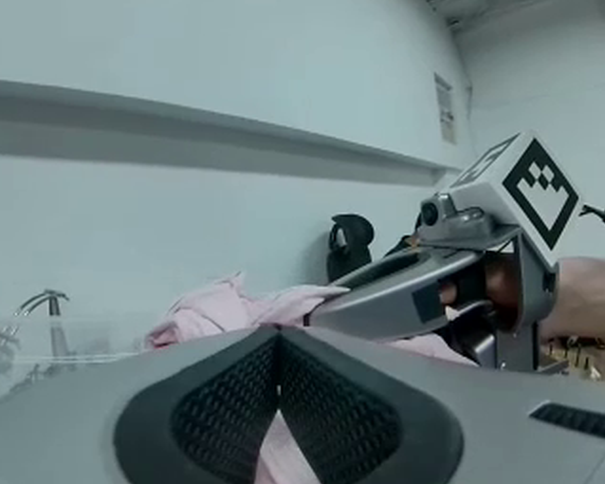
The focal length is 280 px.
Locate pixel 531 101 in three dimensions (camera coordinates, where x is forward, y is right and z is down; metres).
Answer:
(1.968, 2.042, -1.117)

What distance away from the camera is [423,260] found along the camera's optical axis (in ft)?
0.580

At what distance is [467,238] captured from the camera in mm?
171

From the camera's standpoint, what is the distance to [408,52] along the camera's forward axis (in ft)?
5.167

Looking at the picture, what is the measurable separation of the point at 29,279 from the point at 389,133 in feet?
5.254

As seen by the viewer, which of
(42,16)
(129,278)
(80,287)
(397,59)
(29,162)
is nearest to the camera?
(42,16)

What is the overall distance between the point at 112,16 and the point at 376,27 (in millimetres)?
1390

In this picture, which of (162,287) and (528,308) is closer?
(528,308)

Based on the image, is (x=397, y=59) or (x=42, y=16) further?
(x=397, y=59)

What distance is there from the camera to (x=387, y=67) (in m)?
1.394

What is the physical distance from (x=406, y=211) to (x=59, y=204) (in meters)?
1.846

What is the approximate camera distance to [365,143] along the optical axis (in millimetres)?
1262

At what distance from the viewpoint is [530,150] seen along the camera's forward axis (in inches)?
5.76

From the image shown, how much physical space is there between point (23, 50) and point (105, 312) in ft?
2.432

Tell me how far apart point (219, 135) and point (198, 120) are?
0.388 feet

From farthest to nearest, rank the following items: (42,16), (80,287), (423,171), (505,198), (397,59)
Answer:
(423,171)
(397,59)
(80,287)
(42,16)
(505,198)

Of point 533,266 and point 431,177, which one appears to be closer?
point 533,266

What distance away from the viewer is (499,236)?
145 mm

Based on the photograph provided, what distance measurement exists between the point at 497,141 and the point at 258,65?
2.408 meters

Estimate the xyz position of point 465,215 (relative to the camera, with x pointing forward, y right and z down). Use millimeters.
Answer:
(174, 105, -14)

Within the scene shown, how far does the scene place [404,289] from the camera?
15.4cm

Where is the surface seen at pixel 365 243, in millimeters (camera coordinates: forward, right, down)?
(1283, 279, 12)

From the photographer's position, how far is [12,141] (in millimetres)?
509
